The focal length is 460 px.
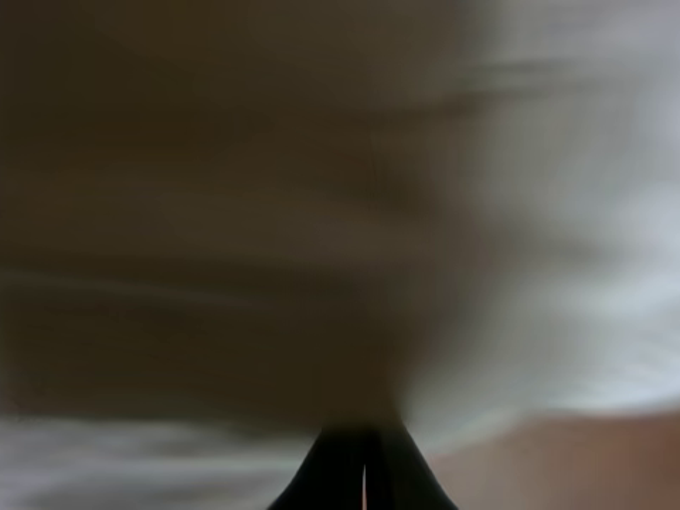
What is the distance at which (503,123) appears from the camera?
10.1 cm

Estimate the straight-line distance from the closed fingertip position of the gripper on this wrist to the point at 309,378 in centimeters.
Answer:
2.7

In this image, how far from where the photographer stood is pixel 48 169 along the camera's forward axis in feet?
0.300

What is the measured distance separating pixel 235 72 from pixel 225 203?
0.085 feet

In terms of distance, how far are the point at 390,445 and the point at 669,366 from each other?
12.2 cm

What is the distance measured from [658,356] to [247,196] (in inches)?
5.26

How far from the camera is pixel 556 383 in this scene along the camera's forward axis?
0.134 m

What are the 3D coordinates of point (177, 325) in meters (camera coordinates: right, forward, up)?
(-0.037, 0.108, -0.016)

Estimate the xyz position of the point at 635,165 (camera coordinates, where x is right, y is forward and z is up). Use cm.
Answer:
(7.4, 11.0, 2.2)

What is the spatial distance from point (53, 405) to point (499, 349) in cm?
11.4

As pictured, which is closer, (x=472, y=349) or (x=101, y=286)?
(x=101, y=286)

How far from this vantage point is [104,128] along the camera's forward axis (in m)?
0.089

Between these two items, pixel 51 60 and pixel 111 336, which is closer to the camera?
pixel 51 60

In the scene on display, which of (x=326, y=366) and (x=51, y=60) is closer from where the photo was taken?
(x=51, y=60)

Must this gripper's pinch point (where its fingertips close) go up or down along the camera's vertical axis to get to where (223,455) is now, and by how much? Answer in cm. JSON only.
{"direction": "down", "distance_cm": 2.0}

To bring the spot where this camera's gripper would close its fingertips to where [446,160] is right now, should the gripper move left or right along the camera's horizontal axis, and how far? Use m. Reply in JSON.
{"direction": "right", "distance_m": 0.019}

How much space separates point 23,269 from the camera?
0.325ft

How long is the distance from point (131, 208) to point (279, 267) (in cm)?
3.3

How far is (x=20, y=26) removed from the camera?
0.081 meters

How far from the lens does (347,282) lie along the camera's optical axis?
0.361ft

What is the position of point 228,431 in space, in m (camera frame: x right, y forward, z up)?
(-0.029, 0.122, -0.046)

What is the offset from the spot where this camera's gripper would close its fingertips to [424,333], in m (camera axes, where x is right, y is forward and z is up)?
(0.017, 0.024, 0.013)

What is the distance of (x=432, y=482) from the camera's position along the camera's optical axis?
0.197 feet

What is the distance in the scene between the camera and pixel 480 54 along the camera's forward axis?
9.4 centimetres
